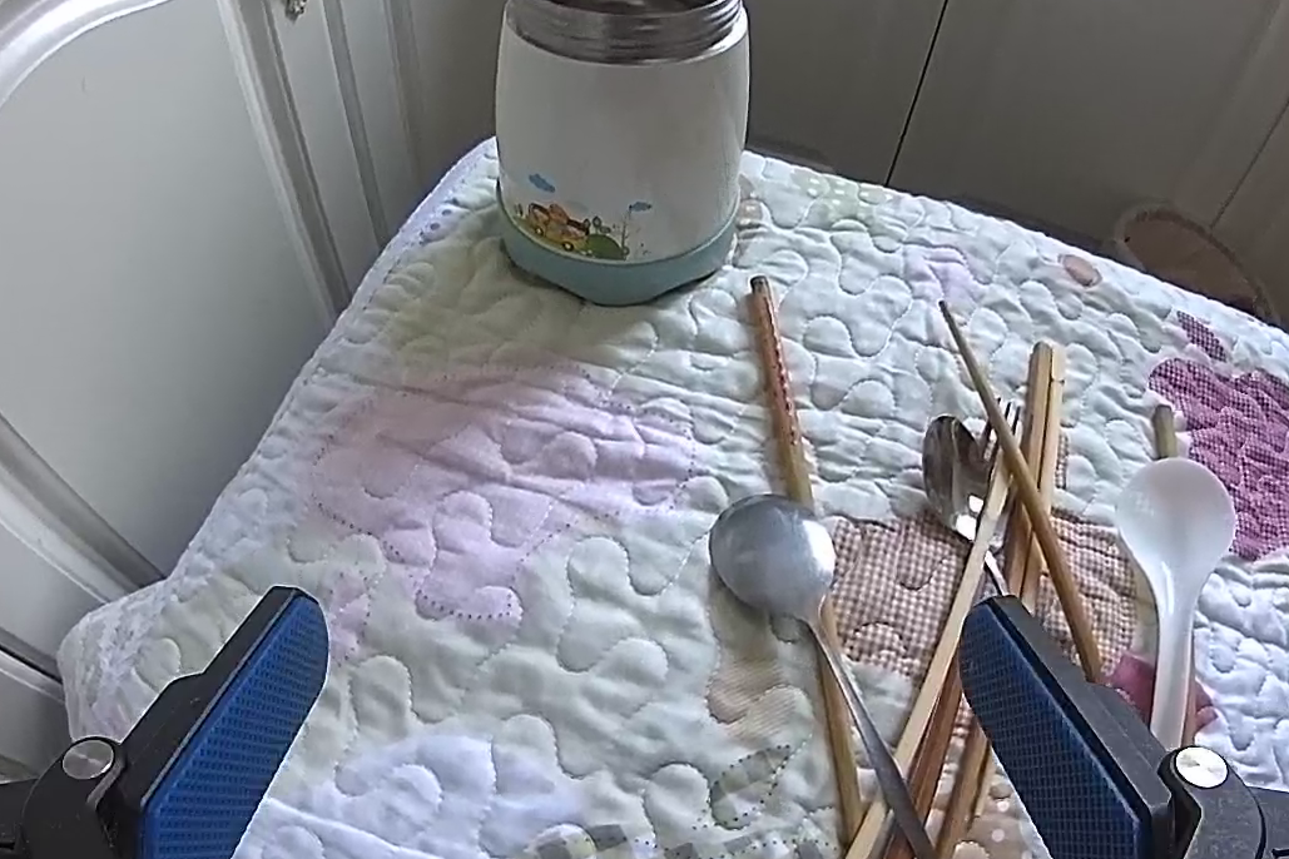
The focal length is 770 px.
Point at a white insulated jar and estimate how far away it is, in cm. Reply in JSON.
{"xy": [620, 125], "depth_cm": 25.3}
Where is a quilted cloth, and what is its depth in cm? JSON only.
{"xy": [450, 529], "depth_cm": 25.5}
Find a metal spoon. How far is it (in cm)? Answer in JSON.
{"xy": [777, 566], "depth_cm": 25.0}
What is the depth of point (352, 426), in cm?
27.4
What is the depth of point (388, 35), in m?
0.547
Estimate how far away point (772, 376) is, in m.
0.295
